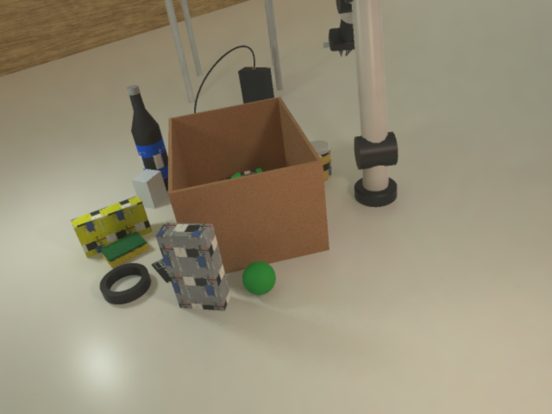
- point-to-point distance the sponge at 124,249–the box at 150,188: 0.216 metres
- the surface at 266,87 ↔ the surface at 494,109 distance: 0.808 metres
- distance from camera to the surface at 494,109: 1.482 metres
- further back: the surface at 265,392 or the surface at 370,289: the surface at 370,289
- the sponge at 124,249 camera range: 1.044 metres
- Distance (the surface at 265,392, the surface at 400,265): 0.383 metres
